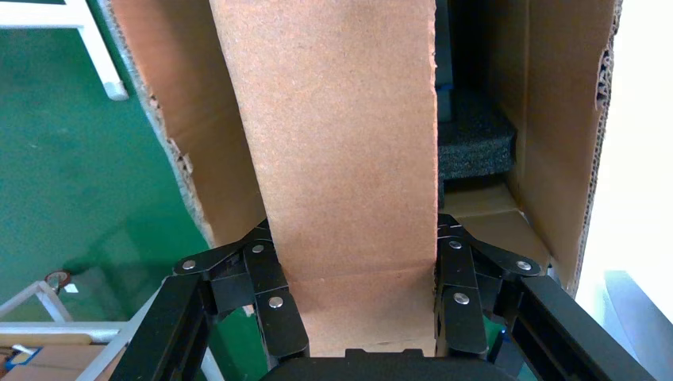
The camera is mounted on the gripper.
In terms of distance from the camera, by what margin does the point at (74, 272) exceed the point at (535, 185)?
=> The point at (74, 272) is farther by 1.36 meters.
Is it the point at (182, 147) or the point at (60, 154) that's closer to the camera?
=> The nearer one is the point at (182, 147).
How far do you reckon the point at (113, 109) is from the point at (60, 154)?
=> It's about 0.36 meters.
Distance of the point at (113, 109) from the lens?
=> Looks like 1.21 meters.
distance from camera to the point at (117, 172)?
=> Its depth is about 1.35 meters.
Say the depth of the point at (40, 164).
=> The depth is 1.38 meters.
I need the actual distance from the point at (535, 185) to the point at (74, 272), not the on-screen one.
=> 2.07 meters or so.
